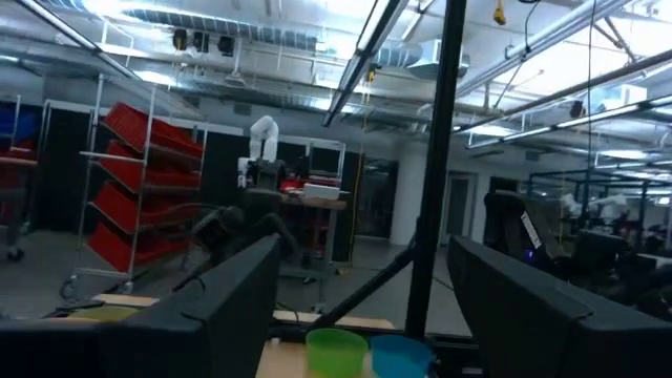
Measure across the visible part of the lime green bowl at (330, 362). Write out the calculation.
True size ≈ 10.7 cm
Edges: (308, 353), (365, 353)
Apparent size = 365 − 308 = 57 px
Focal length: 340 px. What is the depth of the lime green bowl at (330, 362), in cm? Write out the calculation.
Distance = focal length × true size / apparent size = 340 × 10.7 / 57 = 63.8 cm
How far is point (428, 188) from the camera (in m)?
0.721
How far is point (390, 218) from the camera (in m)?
5.197
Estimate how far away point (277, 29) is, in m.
3.425
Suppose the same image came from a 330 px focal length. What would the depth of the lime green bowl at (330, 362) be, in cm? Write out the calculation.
Distance = focal length × true size / apparent size = 330 × 10.7 / 57 = 61.9 cm
